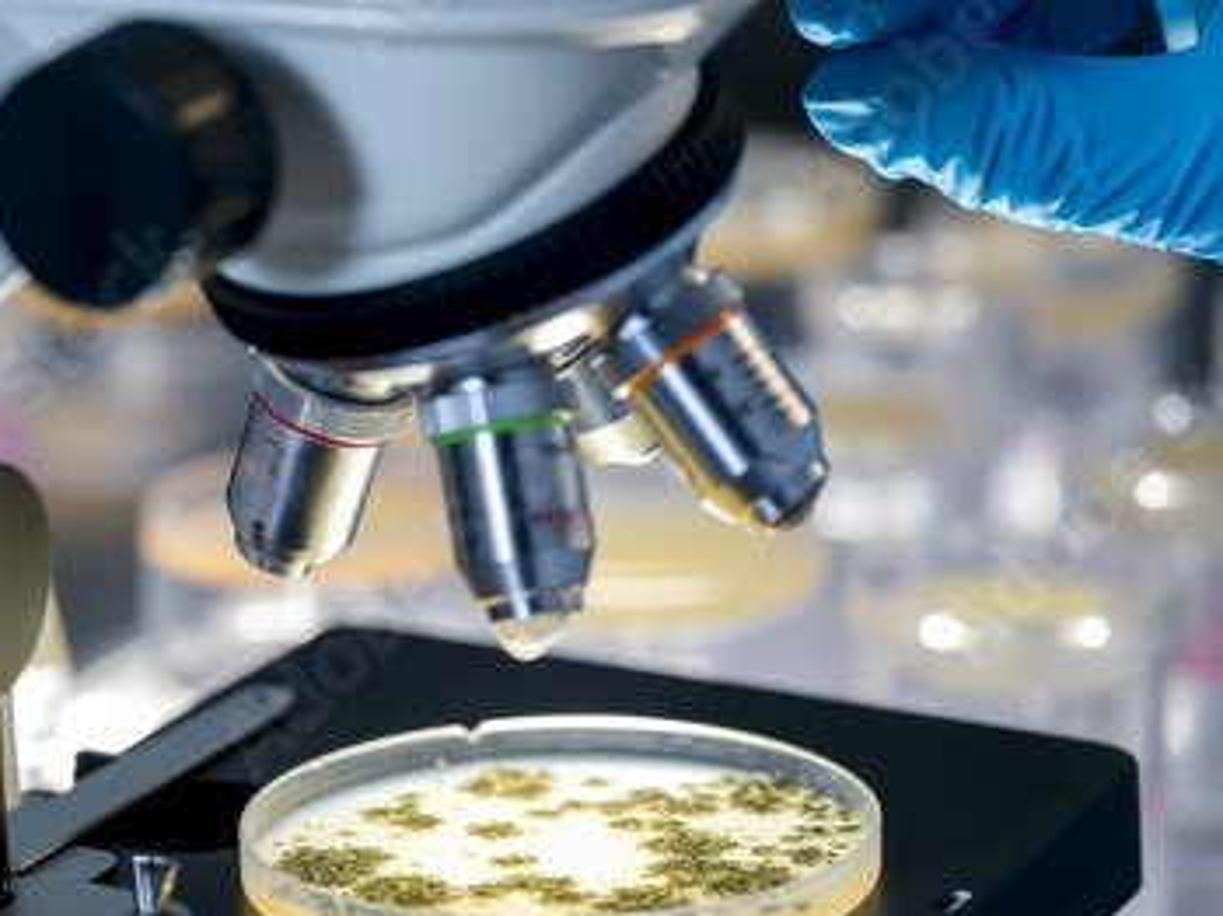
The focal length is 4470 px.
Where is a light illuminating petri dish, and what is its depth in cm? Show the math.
Location: (560, 851)
Endpoints: (239, 851), (875, 844)
Apparent span = sqrt((875 - 239)^2 + (851 - 844)^2) = 636 px
Actual span ≈ 9.2 cm
Distance = focal length * actual span / apparent span = 4470 * 9.2 / 636 = 64.7 cm
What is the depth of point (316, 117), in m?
0.558
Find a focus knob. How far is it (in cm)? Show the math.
Location: (127, 166)
Endpoints: (1, 232), (256, 99)
Apparent span = sqrt((256 - 1)^2 + (232 - 99)^2) = 288 px
Actual span ≈ 3.5 cm
Distance = focal length * actual span / apparent span = 4470 * 3.5 / 288 = 54.3 cm
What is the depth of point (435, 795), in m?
0.676
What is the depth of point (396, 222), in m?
0.559
